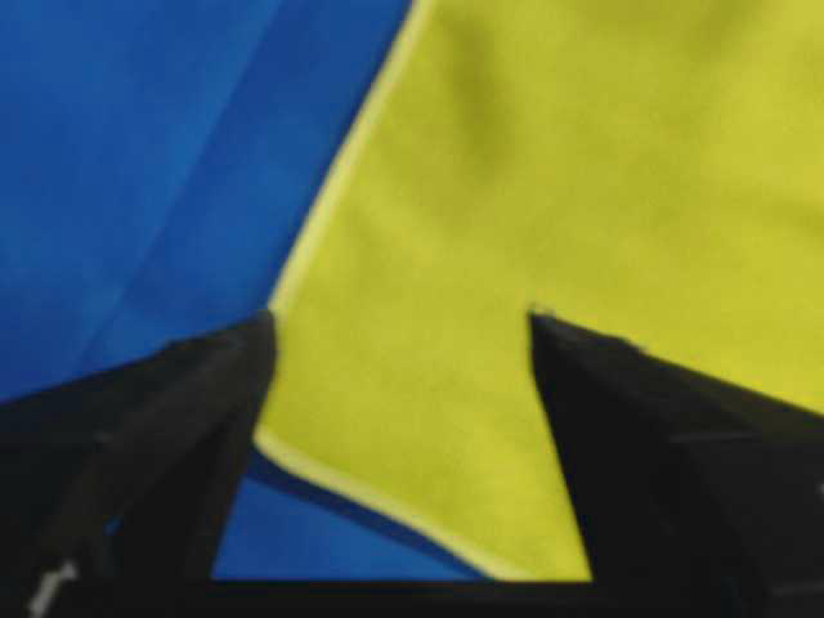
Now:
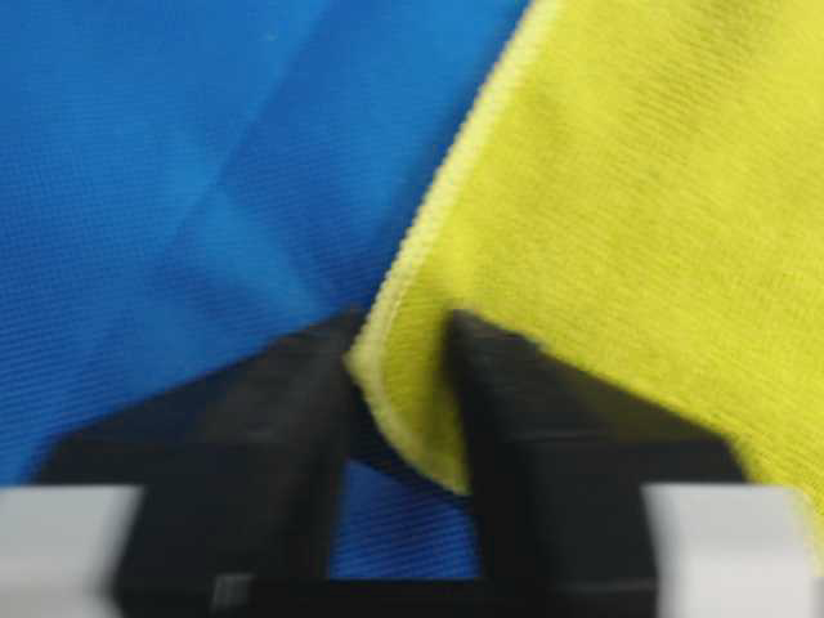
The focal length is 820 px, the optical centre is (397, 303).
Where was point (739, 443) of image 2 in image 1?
moved
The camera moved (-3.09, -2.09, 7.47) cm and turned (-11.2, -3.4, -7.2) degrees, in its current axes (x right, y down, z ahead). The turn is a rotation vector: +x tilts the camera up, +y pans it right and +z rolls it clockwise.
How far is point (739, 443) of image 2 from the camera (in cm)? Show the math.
Same point in image 1: it moved, so can't triangulate
Estimated depth ≈ 9.3 cm
